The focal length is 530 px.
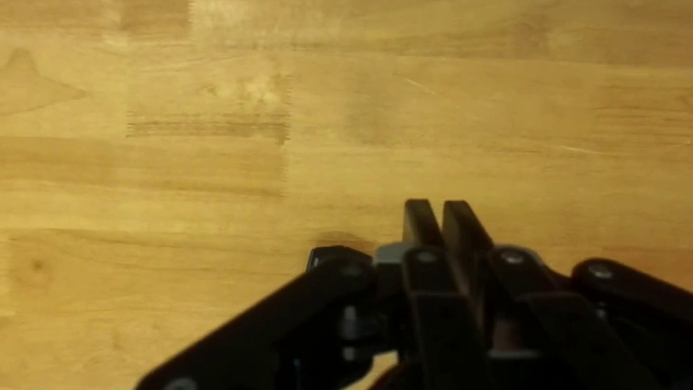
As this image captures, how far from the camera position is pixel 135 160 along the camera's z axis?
0.44 meters

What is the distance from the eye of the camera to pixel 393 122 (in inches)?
17.27

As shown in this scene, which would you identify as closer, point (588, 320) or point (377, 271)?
point (588, 320)

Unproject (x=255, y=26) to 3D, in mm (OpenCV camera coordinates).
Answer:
(-75, -138, 425)

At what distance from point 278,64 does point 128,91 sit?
0.411 feet

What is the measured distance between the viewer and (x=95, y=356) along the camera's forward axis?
1.504 feet

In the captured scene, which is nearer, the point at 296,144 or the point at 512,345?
the point at 512,345

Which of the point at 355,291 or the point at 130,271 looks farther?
the point at 130,271

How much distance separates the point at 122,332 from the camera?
1.496ft

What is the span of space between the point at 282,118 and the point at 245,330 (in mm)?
349

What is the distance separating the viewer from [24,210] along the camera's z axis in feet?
1.44

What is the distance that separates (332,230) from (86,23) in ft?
0.86

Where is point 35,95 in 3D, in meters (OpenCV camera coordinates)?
(-0.256, -0.082, 0.427)

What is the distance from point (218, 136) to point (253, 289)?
0.13 meters

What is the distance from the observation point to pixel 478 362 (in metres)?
0.09

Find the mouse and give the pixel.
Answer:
[329,253]

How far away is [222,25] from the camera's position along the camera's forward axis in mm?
424

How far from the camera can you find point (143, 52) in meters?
0.42
